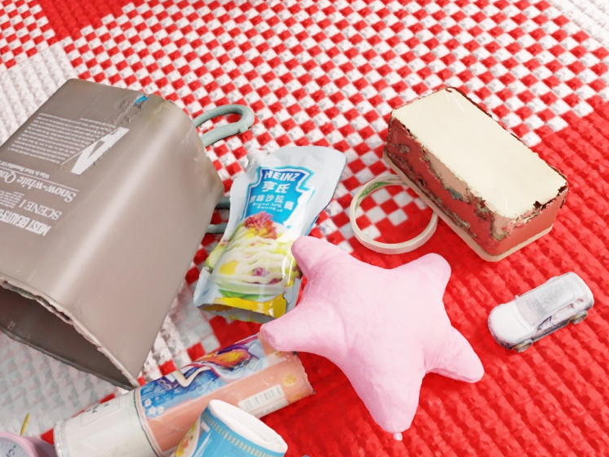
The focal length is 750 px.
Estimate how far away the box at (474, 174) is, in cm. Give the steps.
Endpoints: (406, 103), (541, 236)
Actual span: about 17.6 cm
Span in pixels = sqrt((541 - 406)^2 + (236 - 103)^2) = 190 px
Depth = focal length * actual span / span in pixels = 750 * 17.6 / 190 = 69.5 cm
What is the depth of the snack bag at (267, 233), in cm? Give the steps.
Endpoints: (299, 146), (237, 319)
Actual span: about 17.8 cm
Span in pixels = sqrt((299 - 237)^2 + (319 - 146)^2) = 184 px
Depth = focal length * actual span / span in pixels = 750 * 17.8 / 184 = 72.6 cm
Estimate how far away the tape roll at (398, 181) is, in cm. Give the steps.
Endpoints: (359, 187), (420, 246)
Actual span: about 8.3 cm
Span in pixels = sqrt((420 - 359)^2 + (246 - 187)^2) = 85 px
Depth = focal length * actual span / span in pixels = 750 * 8.3 / 85 = 73.2 cm
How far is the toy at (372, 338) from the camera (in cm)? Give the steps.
Endpoints: (293, 243), (480, 380)
Actual span: about 19.2 cm
Span in pixels = sqrt((480 - 293)^2 + (380 - 243)^2) = 232 px
Depth = focal length * actual span / span in pixels = 750 * 19.2 / 232 = 62.1 cm
